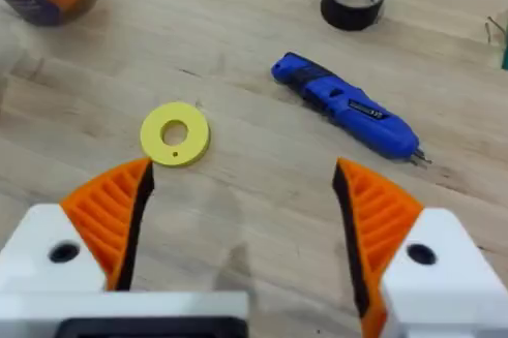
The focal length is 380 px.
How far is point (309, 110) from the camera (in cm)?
51.1
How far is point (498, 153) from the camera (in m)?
0.475
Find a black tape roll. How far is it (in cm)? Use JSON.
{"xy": [351, 17], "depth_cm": 53.0}
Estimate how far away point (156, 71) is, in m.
0.547
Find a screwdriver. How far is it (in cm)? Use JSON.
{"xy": [337, 99], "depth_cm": 47.3}
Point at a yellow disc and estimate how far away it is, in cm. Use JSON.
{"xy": [179, 155], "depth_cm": 48.3}
